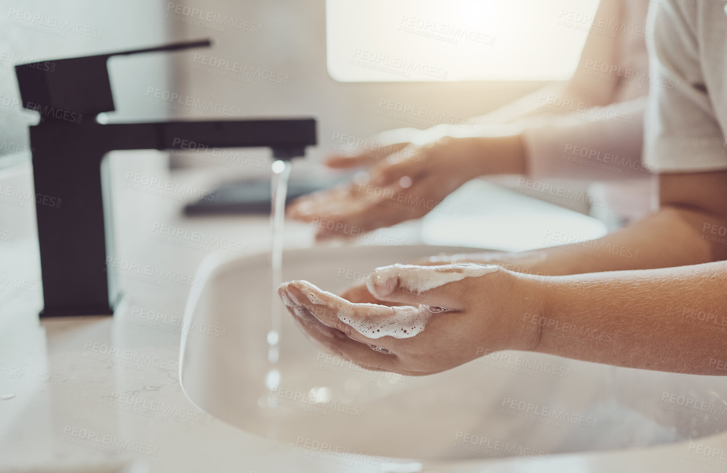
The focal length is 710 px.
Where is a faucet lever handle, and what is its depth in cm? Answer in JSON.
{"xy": [76, 82], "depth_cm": 38.5}
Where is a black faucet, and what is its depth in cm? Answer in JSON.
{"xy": [87, 175], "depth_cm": 40.2}
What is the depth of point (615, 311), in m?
0.312
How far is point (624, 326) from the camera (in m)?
0.312
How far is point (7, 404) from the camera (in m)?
0.331
